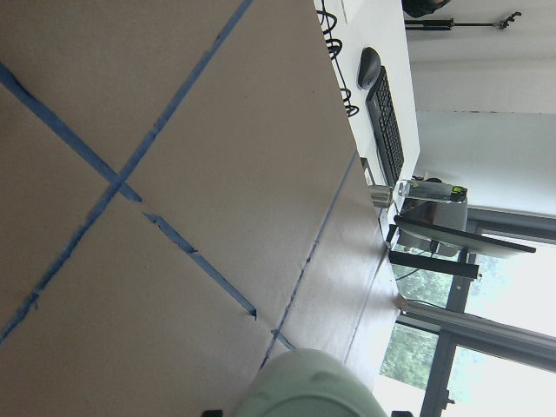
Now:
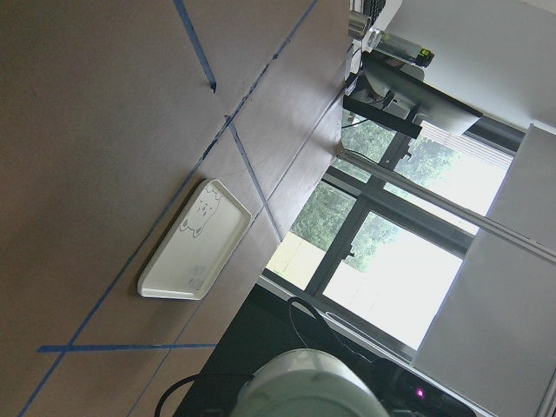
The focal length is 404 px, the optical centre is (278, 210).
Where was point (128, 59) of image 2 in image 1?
[169, 333]
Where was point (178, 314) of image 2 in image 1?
out of view
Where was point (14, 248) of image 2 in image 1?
out of view
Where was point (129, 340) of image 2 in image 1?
out of view
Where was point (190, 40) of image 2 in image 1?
[224, 289]
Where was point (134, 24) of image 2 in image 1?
[170, 304]
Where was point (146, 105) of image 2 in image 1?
[192, 361]
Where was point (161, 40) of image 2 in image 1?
[197, 303]
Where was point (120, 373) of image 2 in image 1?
out of view
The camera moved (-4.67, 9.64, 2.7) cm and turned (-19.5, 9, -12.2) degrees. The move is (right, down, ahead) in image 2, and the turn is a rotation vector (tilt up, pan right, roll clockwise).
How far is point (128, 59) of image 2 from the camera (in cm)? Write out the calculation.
Same point in image 1: (169, 333)
Lens distortion: small
Corrected for the turn = (169, 333) rotated by (19.5, -9, 12.2) degrees = (92, 163)
Disparity in y = 163 - 59 = 104 px
Pixels from centre = 163 - 210 = -47 px
Depth = (focal length * move down - pixels from centre * move ahead) / disparity = (404 * 9.64 - (-47) * 2.7) / 104 = (3894.56 - (-126.9)) / 104 = 4021.46 / 104 = 38.7 cm
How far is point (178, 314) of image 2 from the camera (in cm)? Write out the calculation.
Same point in image 1: out of view, so can't triangulate
Depth by eye ~ 84.5 cm
